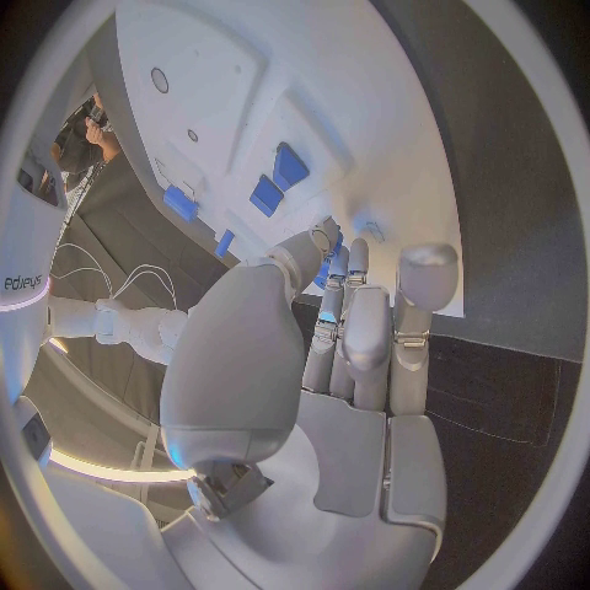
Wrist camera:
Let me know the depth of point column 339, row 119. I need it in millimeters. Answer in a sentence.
From the lens, point column 339, row 119 is about 68 mm away.
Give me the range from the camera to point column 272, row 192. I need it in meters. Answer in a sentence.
Along the camera's viewing axis, point column 272, row 192 is 0.123 m out.
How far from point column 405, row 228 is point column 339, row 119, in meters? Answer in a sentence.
The direct distance between point column 339, row 119 and point column 405, row 228 works out to 0.073 m.
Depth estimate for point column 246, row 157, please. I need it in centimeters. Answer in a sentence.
The z-distance from the camera to point column 246, row 157 is 12.1 cm.
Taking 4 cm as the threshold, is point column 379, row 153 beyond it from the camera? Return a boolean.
True
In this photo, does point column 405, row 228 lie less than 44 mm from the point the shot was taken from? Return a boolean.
False
